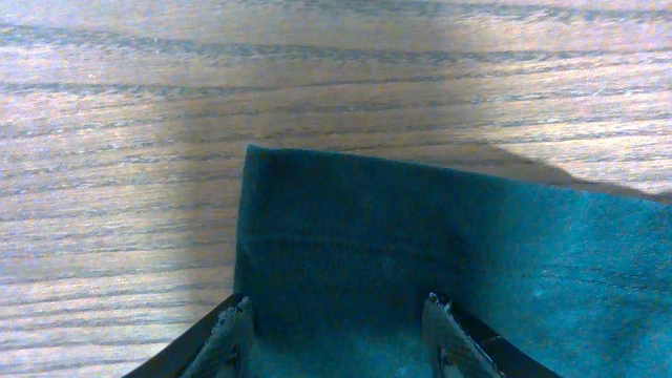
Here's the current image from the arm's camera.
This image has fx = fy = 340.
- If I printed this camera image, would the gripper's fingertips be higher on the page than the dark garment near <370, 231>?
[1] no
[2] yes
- [1]
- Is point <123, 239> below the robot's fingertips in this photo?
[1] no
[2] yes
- [1]
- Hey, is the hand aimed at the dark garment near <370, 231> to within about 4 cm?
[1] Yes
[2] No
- [1]
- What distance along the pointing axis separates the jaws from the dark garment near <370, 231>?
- 11 mm
